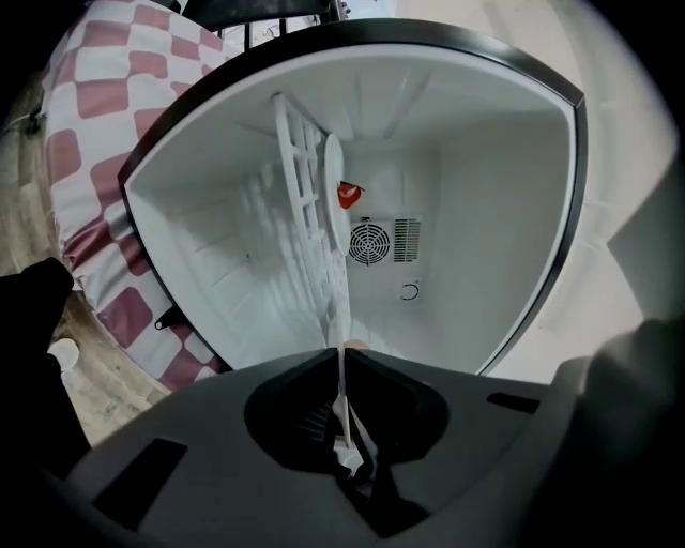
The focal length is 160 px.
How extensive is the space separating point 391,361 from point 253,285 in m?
0.328

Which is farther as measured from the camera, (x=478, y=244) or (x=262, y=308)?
(x=262, y=308)

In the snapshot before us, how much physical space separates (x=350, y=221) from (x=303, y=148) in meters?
0.182

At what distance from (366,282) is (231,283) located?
268 mm

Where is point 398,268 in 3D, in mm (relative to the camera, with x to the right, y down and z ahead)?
(115, -9, 317)

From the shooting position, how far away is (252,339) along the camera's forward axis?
0.305m

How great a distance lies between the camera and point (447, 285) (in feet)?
0.791

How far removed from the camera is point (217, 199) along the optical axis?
0.727 ft

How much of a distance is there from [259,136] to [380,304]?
0.370 metres

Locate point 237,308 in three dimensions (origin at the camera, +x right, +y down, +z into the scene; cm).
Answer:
(-19.9, 6.9, 27.3)

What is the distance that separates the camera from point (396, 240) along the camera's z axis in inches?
11.29

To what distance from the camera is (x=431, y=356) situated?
0.254 metres

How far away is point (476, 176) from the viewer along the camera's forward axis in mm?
135

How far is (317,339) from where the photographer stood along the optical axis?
332 mm

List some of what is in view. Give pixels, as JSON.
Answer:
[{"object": "plate", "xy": [335, 198]}, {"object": "egg", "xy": [358, 344]}, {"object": "wire shelf", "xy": [299, 172]}]

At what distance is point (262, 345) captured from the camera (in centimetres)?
32.2

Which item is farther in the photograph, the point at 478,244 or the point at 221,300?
the point at 221,300

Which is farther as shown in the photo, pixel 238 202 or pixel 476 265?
pixel 238 202
